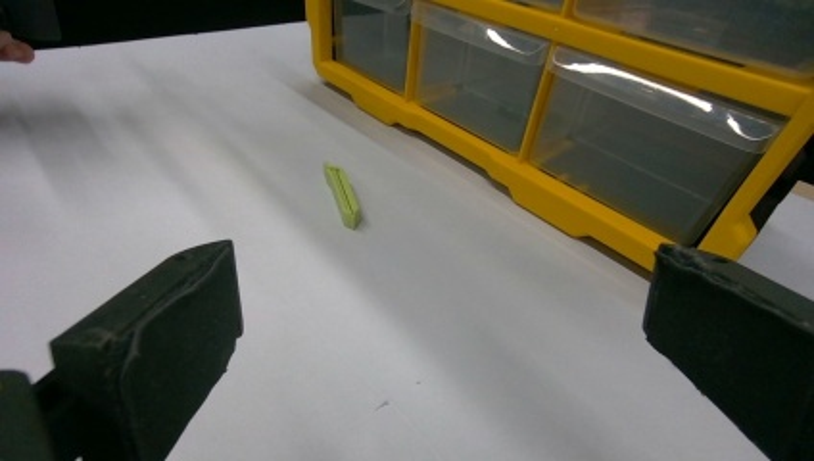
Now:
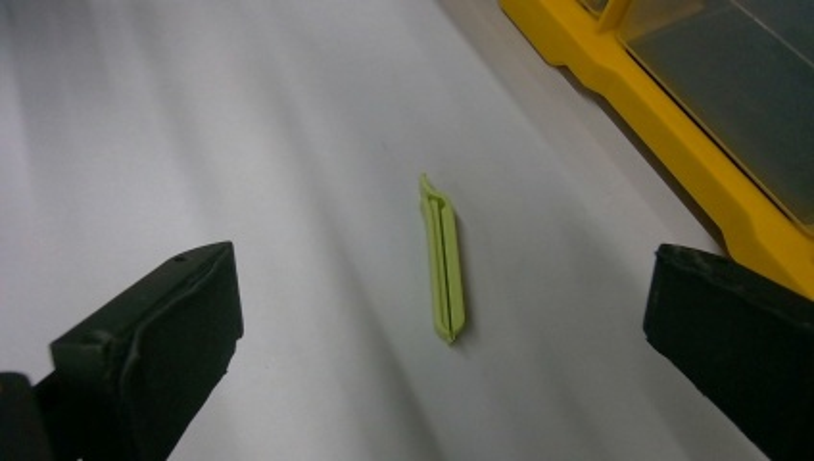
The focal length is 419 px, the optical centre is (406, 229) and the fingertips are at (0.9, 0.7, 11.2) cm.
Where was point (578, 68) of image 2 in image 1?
[402, 118]
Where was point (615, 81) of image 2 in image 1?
[422, 120]
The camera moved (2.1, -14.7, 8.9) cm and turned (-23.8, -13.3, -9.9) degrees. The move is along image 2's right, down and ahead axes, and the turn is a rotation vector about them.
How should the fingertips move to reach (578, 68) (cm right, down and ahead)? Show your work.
In image 1: (402, 118)
Lens distortion: small
Without the rotation = (402, 118) rotated by (23.8, 13.3, 9.9) degrees = (556, -103)
Disparity in y = -103 - 68 = -171 px
Pixels from centre = -103 - 229 = -332 px
Depth = (focal length × move down - pixels from centre × move ahead) / disparity = (419 × (-14.7) - (-332) × 8.9) / (-171) = (-6159.3 - (-2954.8)) / (-171) = -3204.5 / (-171) = 18.7 cm
Right of the camera = (x - centre x) × depth / focal length = (578 - 406) × 18.7 / 419 = 7.7 cm
Down from the camera = (y - centre y) × depth / focal length = (68 - 229) × 18.7 / 419 = -7.2 cm
From the fingertips = (right, down, depth) - fingertips = (7.7, -7.2, 18.7) - (0.9, 0.7, 11.2) = (6.8, -7.9, 7.5) cm
Between the fingers? no
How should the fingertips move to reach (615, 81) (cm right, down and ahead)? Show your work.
In image 1: (422, 120)
Lens distortion: small
Without the rotation = (422, 120) rotated by (23.8, 13.3, 9.9) degrees = (582, -98)
Disparity in y = -98 - 81 = -179 px
Pixels from centre = -98 - 229 = -327 px
Depth = (focal length × move down - pixels from centre × move ahead) / disparity = (419 × (-14.7) - (-327) × 8.9) / (-179) = (-6159.3 - (-2910.3)) / (-179) = -3249 / (-179) = 18.2 cm
Right of the camera = (x - centre x) × depth / focal length = (615 - 406) × 18.2 / 419 = 9.1 cm
Down from the camera = (y - centre y) × depth / focal length = (81 - 229) × 18.2 / 419 = -6.4 cm
From the fingertips = (right, down, depth) - fingertips = (9.1, -6.4, 18.2) - (0.9, 0.7, 11.2) = (8.2, -7.1, 7.0) cm
Between the fingers? no
